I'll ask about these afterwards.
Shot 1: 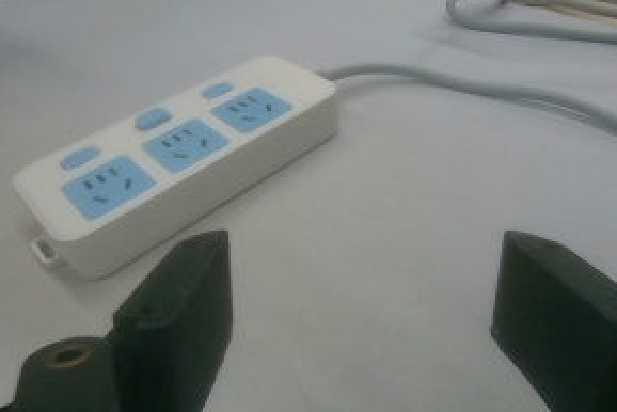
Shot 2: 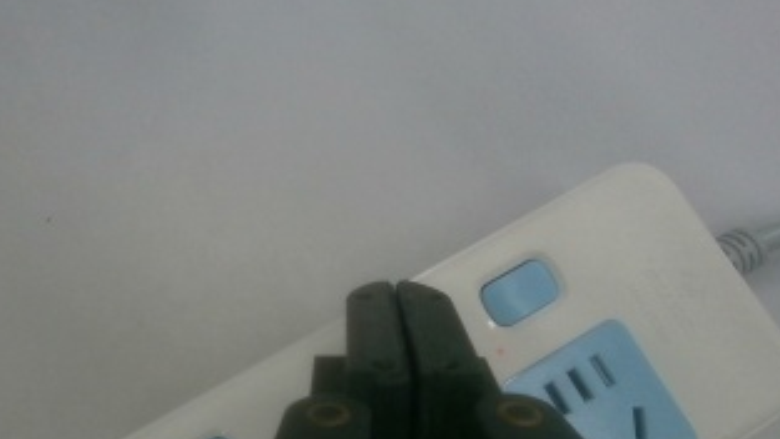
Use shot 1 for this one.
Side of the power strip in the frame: left.
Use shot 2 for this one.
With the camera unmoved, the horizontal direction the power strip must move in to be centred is left.
